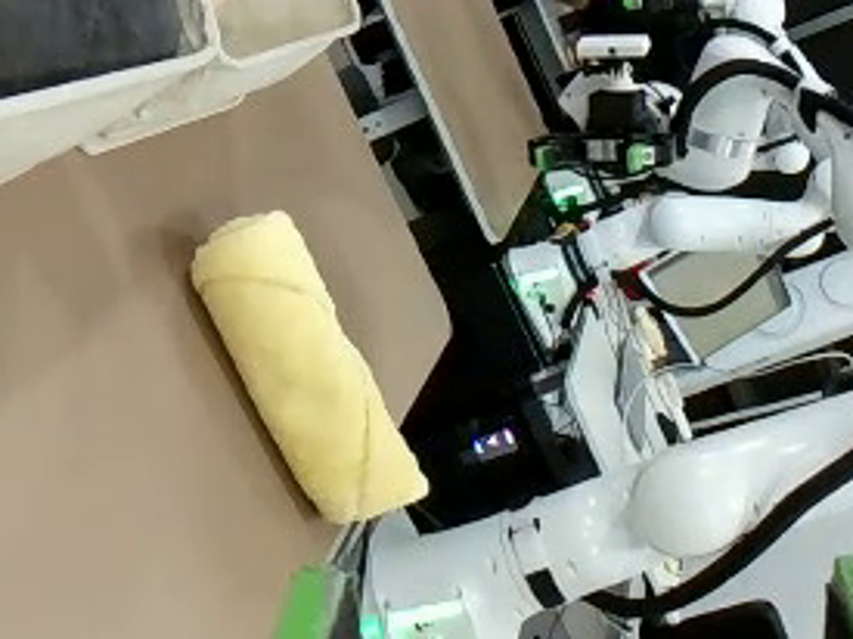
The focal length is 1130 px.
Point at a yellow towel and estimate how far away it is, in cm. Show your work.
Location: (255, 277)
Edges: (228, 224), (377, 514)
Apparent size = √((377 - 228)² + (514 - 224)²) = 326 px
True size ≈ 21.4 cm
Depth = focal length × true size / apparent size = 1130 × 21.4 / 326 = 74.2 cm
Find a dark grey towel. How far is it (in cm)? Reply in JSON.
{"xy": [69, 20], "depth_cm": 46.2}
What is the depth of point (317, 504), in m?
0.740
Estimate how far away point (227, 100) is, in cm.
81.4
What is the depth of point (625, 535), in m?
1.059
